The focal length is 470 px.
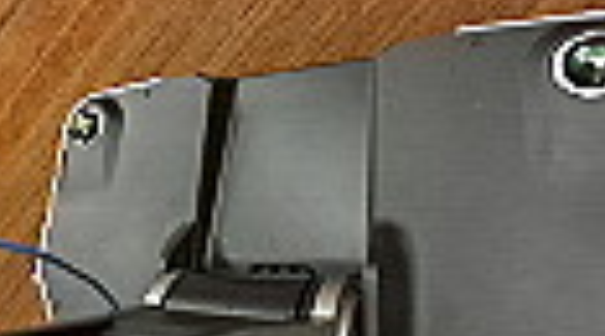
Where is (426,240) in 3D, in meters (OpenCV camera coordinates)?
(0.104, 0.062, 0.406)

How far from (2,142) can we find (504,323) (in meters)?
1.048

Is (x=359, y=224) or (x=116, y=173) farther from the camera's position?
(x=116, y=173)

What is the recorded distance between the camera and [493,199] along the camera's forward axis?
1.324 ft

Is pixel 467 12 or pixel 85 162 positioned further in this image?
pixel 467 12

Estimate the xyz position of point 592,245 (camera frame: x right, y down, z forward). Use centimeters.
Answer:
(22.2, 6.1, 38.2)

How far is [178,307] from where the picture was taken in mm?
333

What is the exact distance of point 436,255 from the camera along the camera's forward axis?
401 mm

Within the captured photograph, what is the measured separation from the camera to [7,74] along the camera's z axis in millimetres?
1002

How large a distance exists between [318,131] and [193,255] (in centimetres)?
18.9

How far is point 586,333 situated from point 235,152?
36.6cm

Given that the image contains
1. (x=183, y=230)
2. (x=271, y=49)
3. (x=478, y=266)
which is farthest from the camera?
(x=271, y=49)

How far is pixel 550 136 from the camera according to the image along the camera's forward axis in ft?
1.320

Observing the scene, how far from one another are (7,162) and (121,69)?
359 millimetres

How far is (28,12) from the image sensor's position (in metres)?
0.974

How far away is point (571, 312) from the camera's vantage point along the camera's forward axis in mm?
376

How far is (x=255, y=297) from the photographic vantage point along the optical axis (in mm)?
340

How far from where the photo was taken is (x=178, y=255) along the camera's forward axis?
0.492 m

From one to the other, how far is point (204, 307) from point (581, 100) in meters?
0.340

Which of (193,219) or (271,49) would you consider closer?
(193,219)

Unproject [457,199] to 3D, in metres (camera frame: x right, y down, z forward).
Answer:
(0.130, 0.027, 0.409)

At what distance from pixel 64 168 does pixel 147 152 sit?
128 millimetres

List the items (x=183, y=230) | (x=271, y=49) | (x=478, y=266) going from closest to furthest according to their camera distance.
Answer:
(x=478, y=266)
(x=183, y=230)
(x=271, y=49)
